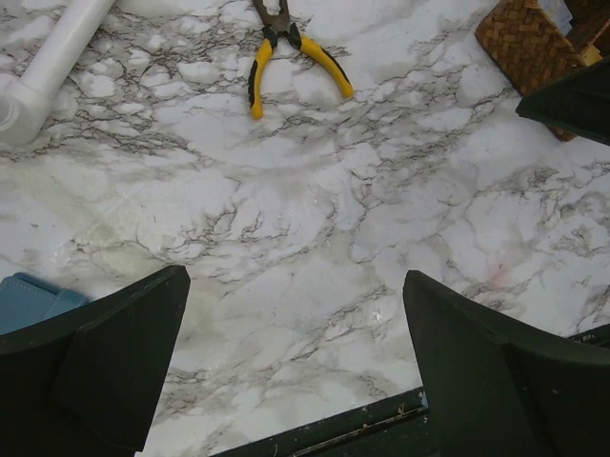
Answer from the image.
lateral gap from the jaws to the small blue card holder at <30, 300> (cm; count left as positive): +21.8
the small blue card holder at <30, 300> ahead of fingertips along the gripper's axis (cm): 6.9
